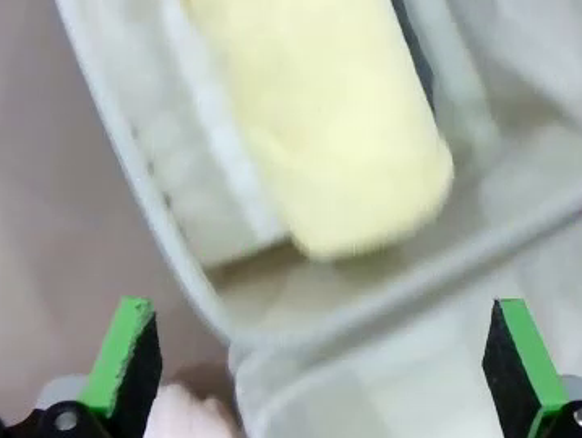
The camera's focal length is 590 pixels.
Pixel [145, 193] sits 21 cm from the camera.
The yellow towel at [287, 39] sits 22 cm from the camera.
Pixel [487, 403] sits 38 cm from the camera.
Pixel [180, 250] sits 21 cm from the camera.
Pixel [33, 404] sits 34 cm from the camera.
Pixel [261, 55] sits 22 cm from the camera.
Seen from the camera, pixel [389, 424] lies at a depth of 37 cm.
